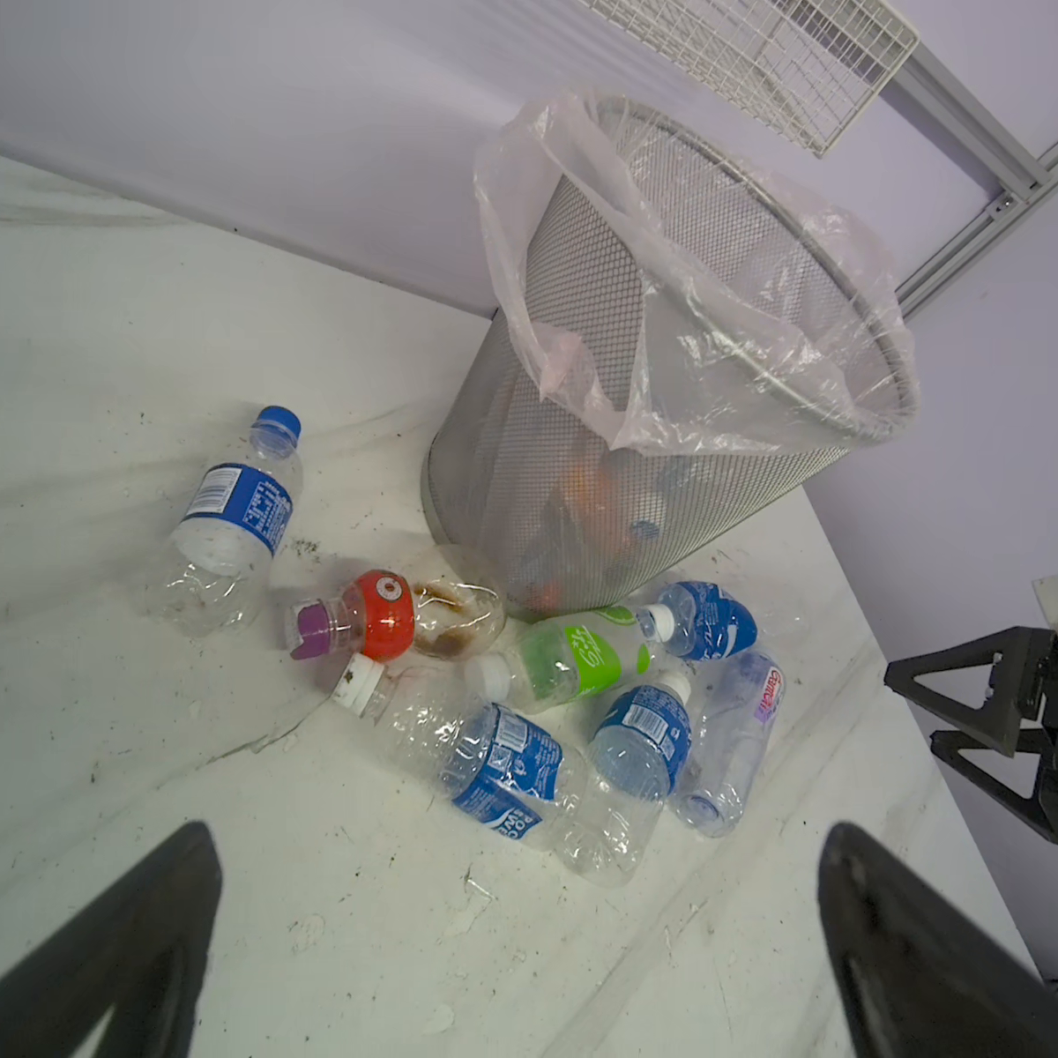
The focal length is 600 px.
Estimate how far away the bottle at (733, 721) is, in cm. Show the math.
True size ≈ 16.1 cm
Opposite edges: (699, 830), (756, 649)
Size in pixels = √((756 - 699)² + (830 - 649)²) = 190 px
Depth = focal length × true size / size in pixels = 600 × 16.1 / 190 = 50.8 cm
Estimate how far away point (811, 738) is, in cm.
59.5
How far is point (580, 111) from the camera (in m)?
0.271
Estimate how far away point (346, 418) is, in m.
0.507
